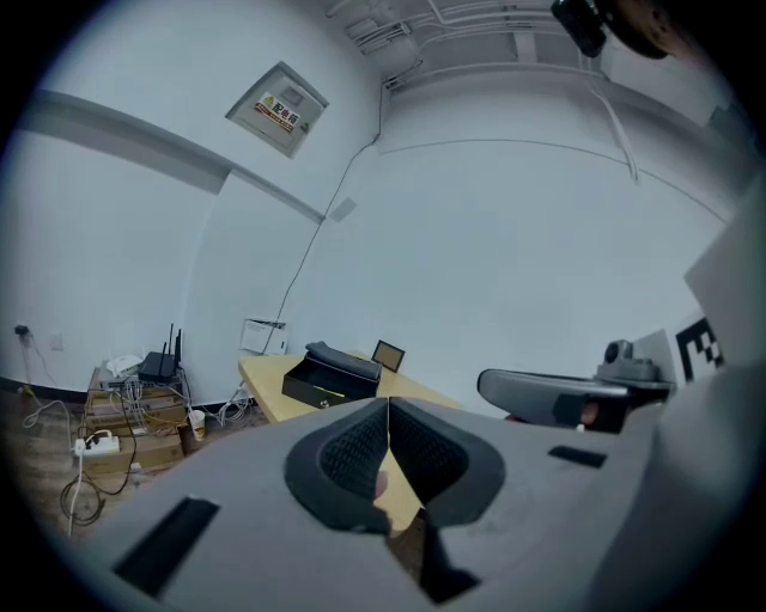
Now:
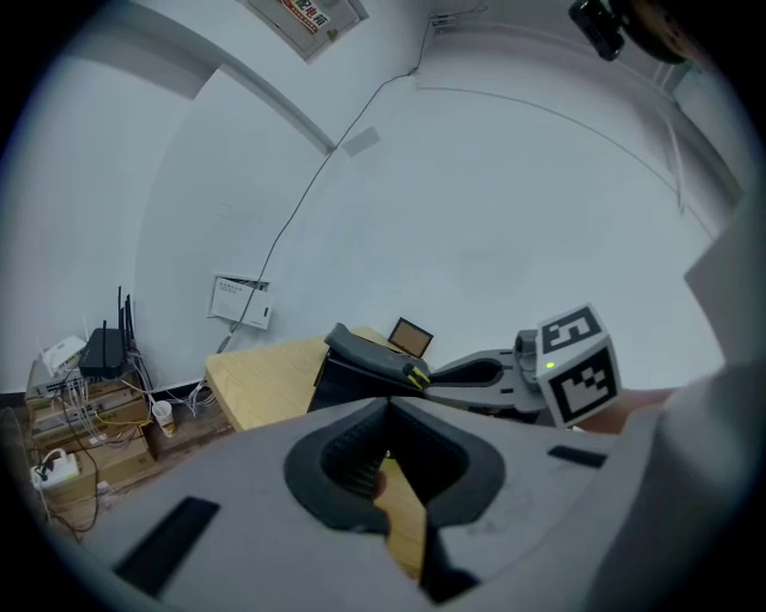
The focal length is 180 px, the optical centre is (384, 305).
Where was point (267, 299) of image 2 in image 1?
[283, 335]
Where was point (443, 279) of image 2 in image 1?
[406, 305]
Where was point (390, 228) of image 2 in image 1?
[367, 273]
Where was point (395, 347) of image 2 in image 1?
[376, 363]
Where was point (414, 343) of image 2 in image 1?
[391, 359]
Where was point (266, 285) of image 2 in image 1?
[283, 325]
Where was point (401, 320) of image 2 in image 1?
[380, 342]
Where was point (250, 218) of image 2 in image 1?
[268, 276]
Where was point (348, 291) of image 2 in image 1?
[342, 324]
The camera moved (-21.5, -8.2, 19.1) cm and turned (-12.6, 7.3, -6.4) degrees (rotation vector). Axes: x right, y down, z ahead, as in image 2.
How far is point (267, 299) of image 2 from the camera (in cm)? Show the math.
Same point in image 1: (283, 335)
Lens distortion: too large to triangulate
Depth ≈ 77.3 cm
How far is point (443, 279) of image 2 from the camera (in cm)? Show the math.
Same point in image 1: (406, 305)
Lens distortion: small
Without the rotation = (406, 305) rotated by (12.6, -7.3, 6.4) degrees = (385, 266)
Disparity in x = 385 - 443 = -58 px
Pixels from centre = 385 - 384 = 1 px
Depth = (focal length * move right - pixels from centre * move ahead) / disparity = (180 * (-21.5) - 1 * 19.1) / (-58) = (-3870 - 19.1) / (-58) = -3889.1 / (-58) = 67.1 cm
